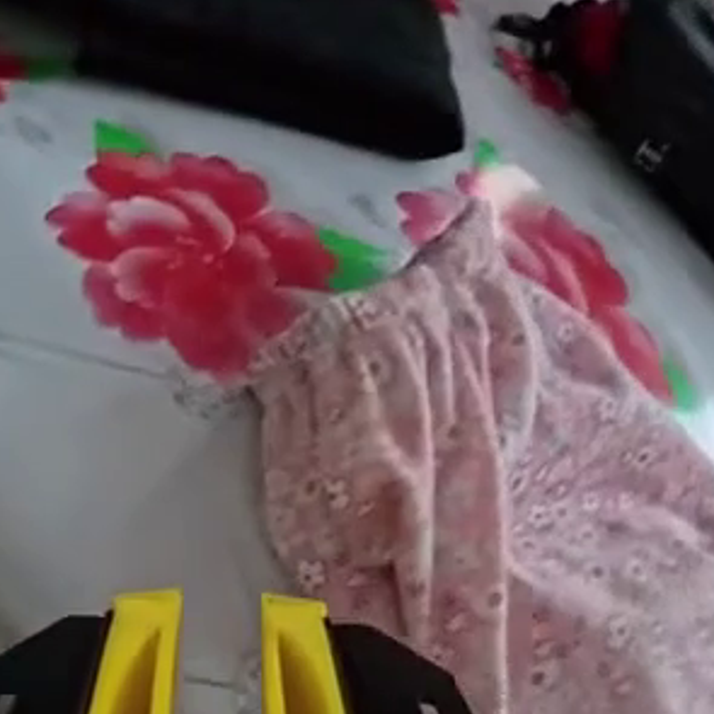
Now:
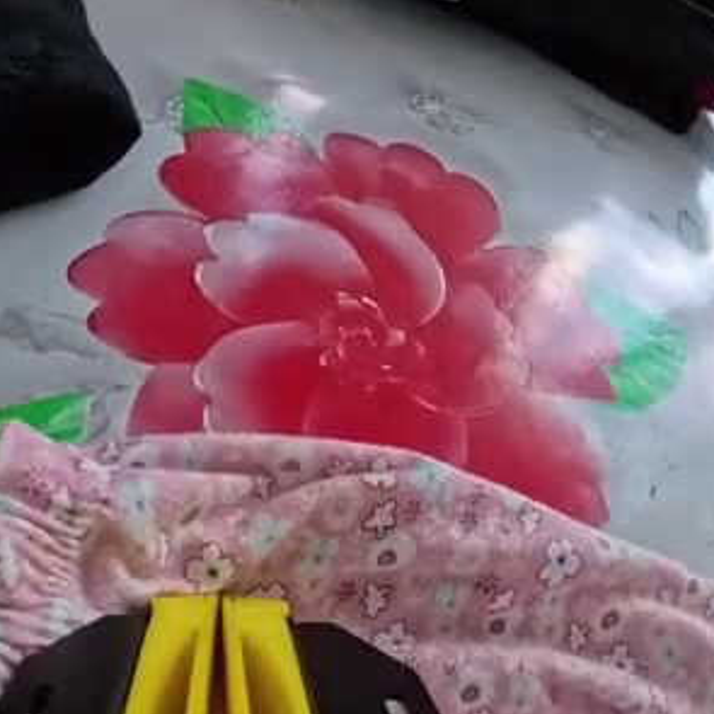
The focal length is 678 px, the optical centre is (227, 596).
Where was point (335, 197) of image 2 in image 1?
[542, 240]
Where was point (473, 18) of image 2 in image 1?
[655, 187]
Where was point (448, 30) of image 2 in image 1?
[637, 188]
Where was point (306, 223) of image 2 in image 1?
[523, 243]
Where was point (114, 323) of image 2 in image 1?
[414, 233]
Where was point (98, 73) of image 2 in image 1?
[449, 99]
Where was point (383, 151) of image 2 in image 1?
[575, 232]
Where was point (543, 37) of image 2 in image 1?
[695, 218]
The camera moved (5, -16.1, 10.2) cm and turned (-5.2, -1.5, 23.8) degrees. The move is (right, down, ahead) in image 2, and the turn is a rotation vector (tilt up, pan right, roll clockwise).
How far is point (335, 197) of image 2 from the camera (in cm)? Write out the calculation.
In image 1: (542, 240)
Lens distortion: too large to triangulate
Depth by eye ~ 23.0 cm
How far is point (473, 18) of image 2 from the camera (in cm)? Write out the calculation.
In image 1: (655, 187)
Lens distortion: too large to triangulate
Depth by eye ~ 28.4 cm
